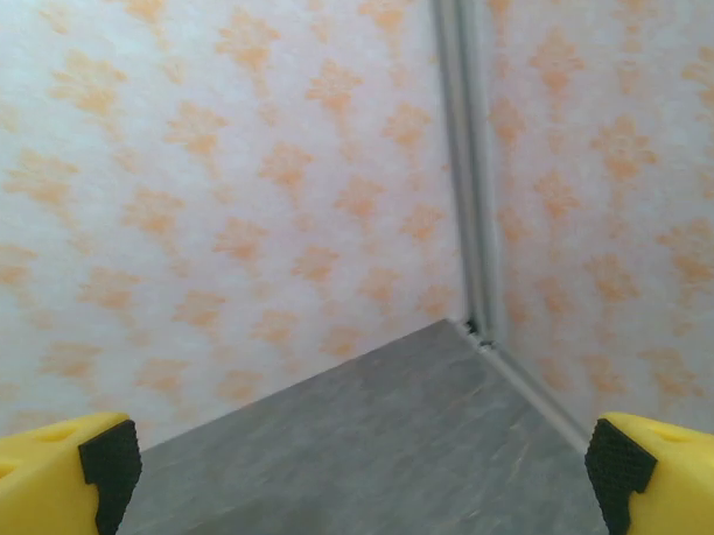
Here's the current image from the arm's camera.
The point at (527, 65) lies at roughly 15.8 inches from the camera.
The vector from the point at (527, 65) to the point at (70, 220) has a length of 17.6 inches.
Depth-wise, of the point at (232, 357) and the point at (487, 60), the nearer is the point at (487, 60).
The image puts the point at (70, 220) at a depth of 16.9 inches.
